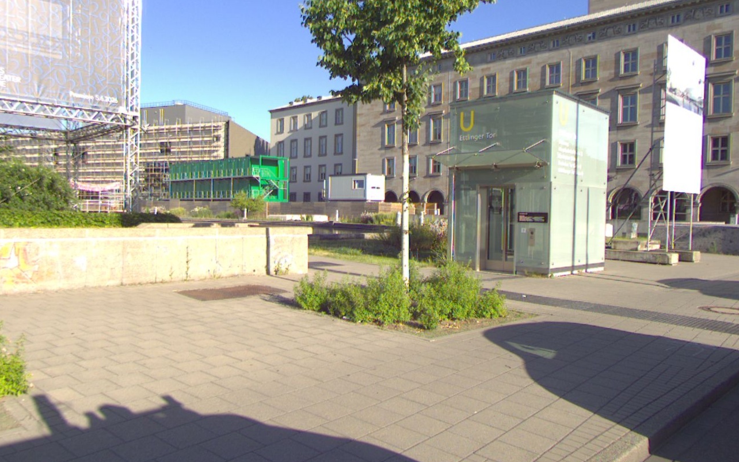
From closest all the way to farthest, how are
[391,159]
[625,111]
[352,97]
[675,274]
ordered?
[352,97] → [675,274] → [625,111] → [391,159]

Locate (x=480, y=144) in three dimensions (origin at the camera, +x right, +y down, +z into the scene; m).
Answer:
(2.81, -2.13, 15.02)

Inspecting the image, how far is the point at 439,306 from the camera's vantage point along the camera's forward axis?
7410 millimetres

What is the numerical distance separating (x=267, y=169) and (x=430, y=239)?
59.9 m

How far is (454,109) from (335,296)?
905 cm

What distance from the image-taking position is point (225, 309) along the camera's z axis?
7.38 meters

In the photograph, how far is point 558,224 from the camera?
46.1 ft

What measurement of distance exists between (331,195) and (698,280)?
177 feet

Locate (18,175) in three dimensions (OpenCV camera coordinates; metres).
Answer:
(-9.21, -1.39, 14.03)

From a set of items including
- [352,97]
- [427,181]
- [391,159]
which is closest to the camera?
[352,97]

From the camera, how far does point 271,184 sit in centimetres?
7768

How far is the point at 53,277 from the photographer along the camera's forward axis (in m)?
8.22

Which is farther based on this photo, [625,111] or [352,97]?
[625,111]

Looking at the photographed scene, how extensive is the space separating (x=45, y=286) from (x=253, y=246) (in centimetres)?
395

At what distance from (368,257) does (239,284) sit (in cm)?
697

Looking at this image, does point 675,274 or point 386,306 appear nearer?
point 386,306

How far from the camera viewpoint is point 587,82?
58480mm

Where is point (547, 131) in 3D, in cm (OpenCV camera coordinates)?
(410, -225, 1390)

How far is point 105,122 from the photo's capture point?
15.4 metres

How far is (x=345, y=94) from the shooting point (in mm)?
8601

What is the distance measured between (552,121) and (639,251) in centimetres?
801

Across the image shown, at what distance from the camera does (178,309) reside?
7257 millimetres

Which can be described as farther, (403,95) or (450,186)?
(450,186)
